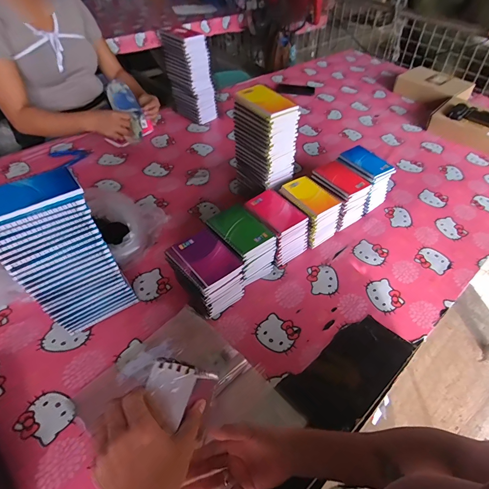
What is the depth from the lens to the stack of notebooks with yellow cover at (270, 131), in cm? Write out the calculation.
Edges: (265, 85), (259, 190)
Actual size parallel to the image plane ≈ 26.4 cm
Size in pixels = √((265 - 259)² + (190 - 85)²) = 105 px
Focal length ≈ 320 px
Distance from the camera = focal length · actual size / size in pixels = 320 · 26.4 / 105 = 80.5 cm
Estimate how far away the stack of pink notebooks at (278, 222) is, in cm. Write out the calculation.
Edges: (265, 190), (300, 255)
Actual size parallel to the image plane ≈ 17.4 cm
Size in pixels = √((300 - 265)² + (255 - 190)²) = 74 px
Distance from the camera = focal length · actual size / size in pixels = 320 · 17.4 / 74 = 75.2 cm
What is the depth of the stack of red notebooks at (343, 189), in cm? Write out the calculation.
Edges: (331, 162), (359, 219)
Actual size parallel to the image plane ≈ 17.1 cm
Size in pixels = √((359 - 331)² + (219 - 162)²) = 64 px
Distance from the camera = focal length · actual size / size in pixels = 320 · 17.1 / 64 = 85.5 cm
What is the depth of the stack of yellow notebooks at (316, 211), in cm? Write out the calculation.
Edges: (298, 177), (331, 237)
Actual size parallel to the image plane ≈ 17.1 cm
Size in pixels = √((331 - 298)² + (237 - 177)²) = 68 px
Distance from the camera = focal length · actual size / size in pixels = 320 · 17.1 / 68 = 80.5 cm
